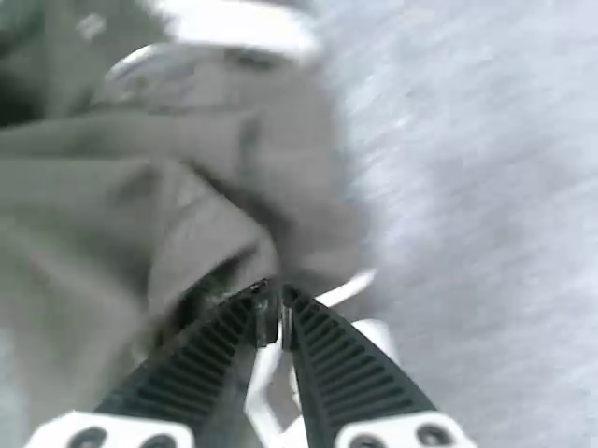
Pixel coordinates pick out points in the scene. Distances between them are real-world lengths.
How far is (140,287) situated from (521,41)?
0.153 meters

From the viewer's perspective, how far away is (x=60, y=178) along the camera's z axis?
0.129m

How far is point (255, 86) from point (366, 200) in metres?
0.055

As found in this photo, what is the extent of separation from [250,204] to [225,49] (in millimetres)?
48

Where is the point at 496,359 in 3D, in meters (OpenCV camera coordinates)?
(0.081, 0.058, 0.180)

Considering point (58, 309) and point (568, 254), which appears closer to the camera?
point (58, 309)

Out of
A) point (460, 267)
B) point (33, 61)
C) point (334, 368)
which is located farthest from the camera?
point (460, 267)

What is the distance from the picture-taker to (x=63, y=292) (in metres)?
0.137

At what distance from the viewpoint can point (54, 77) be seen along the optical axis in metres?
0.125

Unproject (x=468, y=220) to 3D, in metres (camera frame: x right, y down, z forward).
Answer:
(0.061, -0.001, 0.161)

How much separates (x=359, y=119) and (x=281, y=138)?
29 mm

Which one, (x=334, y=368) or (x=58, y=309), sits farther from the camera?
(x=58, y=309)

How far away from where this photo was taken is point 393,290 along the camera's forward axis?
16.5cm

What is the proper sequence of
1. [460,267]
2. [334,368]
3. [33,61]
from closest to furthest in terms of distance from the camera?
1. [334,368]
2. [33,61]
3. [460,267]

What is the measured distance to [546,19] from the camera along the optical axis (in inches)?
5.61

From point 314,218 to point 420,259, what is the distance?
49 millimetres

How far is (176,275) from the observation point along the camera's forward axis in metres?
0.139

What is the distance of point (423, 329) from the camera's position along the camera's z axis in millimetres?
172

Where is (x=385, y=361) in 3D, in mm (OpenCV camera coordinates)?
(18, 31, 96)

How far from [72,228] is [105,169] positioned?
0.022 meters

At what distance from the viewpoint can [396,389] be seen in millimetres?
87

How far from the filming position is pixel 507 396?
0.186 m

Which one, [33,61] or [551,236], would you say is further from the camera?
[551,236]
